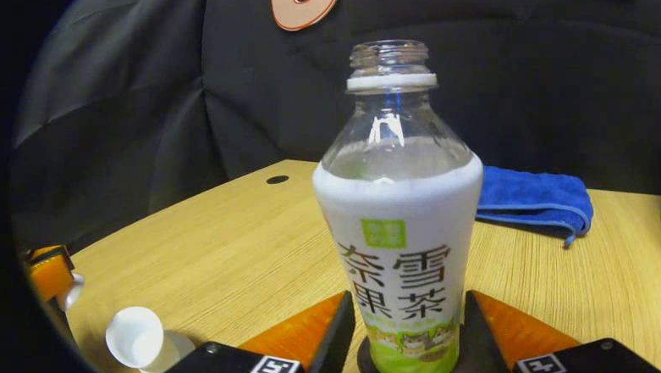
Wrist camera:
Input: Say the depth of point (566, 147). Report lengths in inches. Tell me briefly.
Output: About 10.5 inches from the camera.
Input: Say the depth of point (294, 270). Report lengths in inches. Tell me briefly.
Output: About 11.8 inches from the camera.
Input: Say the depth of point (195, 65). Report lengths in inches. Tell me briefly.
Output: About 30.5 inches from the camera.
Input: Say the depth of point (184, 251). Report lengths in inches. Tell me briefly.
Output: About 15.0 inches from the camera.
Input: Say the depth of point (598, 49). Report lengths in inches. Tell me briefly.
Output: About 6.5 inches from the camera.
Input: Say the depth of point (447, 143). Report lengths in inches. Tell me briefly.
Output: About 3.0 inches from the camera.
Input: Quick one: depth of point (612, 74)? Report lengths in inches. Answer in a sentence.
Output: That's 6.6 inches.
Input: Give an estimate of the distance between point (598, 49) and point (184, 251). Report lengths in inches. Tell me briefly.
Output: roughly 26.6 inches
